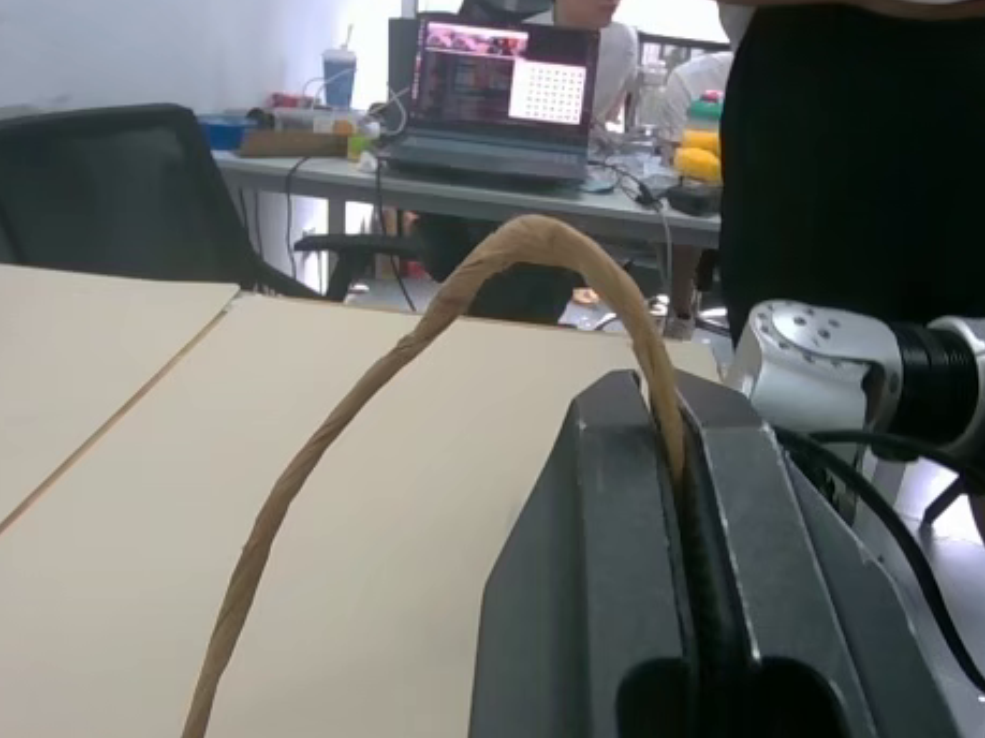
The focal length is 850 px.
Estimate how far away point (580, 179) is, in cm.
119.9
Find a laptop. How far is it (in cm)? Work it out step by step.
Location: (498, 93)
Edge pixels: (412, 91), (592, 107)
Size in pixels = √((592 - 412)² + (107 - 91)²) = 181 px
True size ≈ 26.9 cm
Depth = focal length · true size / size in pixels = 850 · 26.9 / 181 = 126.3 cm
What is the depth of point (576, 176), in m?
1.194
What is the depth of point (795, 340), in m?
0.367
